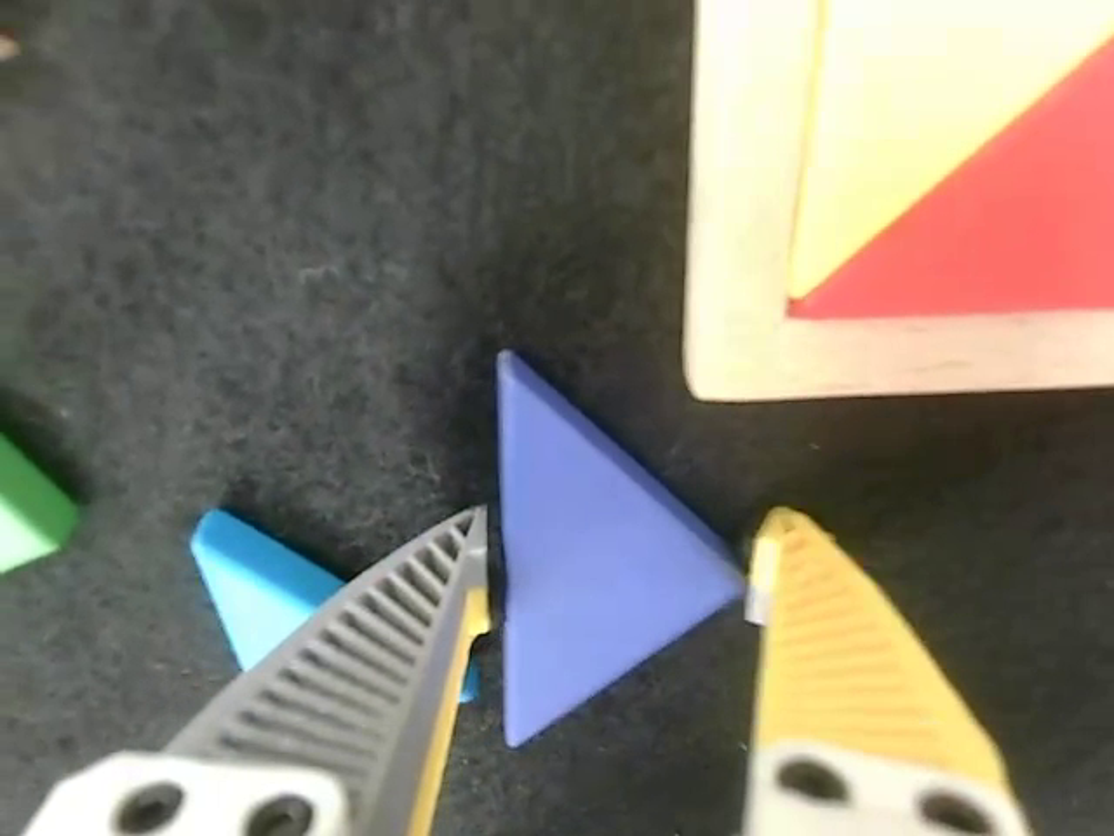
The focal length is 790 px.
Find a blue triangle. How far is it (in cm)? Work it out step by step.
Location: (617, 570)
Edges: (503, 548), (722, 544)
Span in the image = √((722 - 503)² + (548 - 544)²) = 219 px
Actual span ≈ 3.1 cm
Depth = focal length × actual span / span in the image = 790 × 3.1 / 219 = 11.2 cm
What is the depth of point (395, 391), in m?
0.10
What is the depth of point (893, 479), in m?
0.11
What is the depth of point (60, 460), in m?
0.11
